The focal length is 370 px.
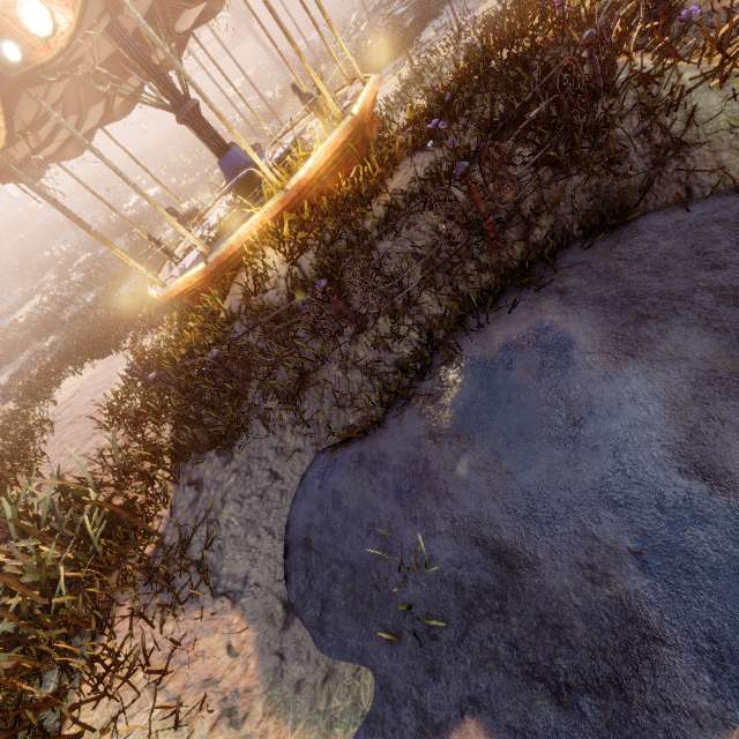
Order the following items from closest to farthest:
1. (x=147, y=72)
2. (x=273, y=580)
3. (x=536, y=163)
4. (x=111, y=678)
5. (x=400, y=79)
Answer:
1. (x=111, y=678)
2. (x=273, y=580)
3. (x=536, y=163)
4. (x=147, y=72)
5. (x=400, y=79)

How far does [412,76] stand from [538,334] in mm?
12096

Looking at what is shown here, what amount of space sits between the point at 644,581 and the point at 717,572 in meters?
0.37

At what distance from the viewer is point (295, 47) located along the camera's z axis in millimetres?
6426

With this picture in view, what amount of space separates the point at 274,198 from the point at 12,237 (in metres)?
61.9

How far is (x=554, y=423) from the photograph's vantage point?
127 inches

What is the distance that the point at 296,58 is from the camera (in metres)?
42.7

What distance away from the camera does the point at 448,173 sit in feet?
16.6

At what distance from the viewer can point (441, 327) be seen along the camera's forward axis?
439 centimetres

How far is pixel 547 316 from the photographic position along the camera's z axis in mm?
3920

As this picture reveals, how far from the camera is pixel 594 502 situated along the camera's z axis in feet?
8.88

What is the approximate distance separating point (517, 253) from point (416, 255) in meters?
1.26

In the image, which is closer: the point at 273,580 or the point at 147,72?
the point at 273,580

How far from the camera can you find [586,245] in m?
4.18

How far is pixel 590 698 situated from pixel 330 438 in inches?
132

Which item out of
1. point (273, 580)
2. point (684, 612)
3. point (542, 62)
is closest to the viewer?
point (684, 612)

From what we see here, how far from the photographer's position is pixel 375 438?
438 centimetres

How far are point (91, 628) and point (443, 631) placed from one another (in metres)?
3.39

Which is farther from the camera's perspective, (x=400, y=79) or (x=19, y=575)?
(x=400, y=79)

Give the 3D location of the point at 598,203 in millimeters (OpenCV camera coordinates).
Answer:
(2416, -1746, 3895)

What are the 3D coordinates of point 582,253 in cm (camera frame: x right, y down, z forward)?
(239, -130, 414)

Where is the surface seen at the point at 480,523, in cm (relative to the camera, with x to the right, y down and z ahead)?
(93, 129, 310)

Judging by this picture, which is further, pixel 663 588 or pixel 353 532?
pixel 353 532
